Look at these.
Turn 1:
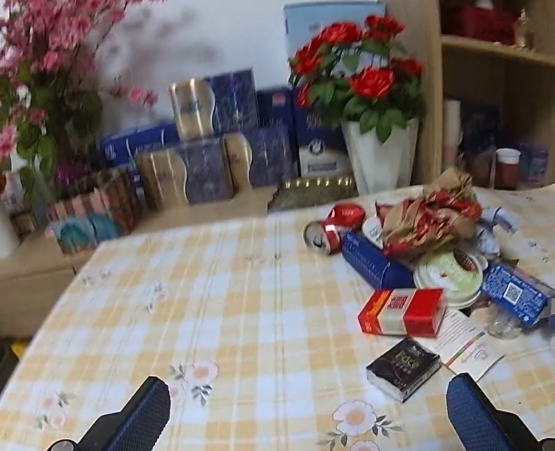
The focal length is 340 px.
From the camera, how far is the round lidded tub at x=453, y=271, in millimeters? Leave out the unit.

362

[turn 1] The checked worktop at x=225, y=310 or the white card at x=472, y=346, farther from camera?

checked worktop

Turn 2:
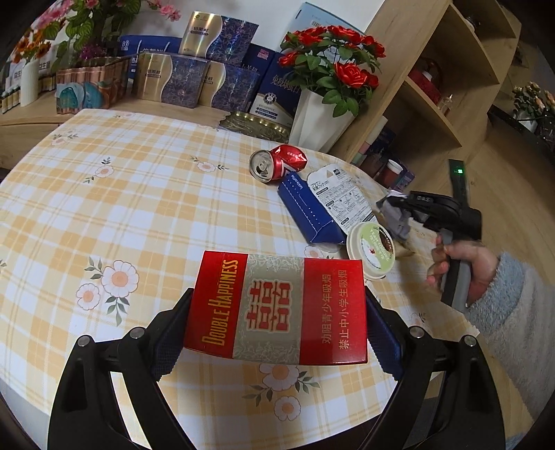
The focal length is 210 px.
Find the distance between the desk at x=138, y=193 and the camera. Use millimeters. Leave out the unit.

230

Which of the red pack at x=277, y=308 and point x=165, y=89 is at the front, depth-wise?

red pack at x=277, y=308

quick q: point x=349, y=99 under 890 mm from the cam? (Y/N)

Y

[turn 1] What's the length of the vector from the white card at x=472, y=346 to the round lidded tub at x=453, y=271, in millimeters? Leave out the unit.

97

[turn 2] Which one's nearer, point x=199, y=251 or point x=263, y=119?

point x=199, y=251

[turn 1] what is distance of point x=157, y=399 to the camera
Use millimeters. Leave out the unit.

93

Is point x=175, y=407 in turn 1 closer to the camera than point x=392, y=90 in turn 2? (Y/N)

Y

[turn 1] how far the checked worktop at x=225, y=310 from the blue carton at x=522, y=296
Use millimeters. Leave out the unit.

367

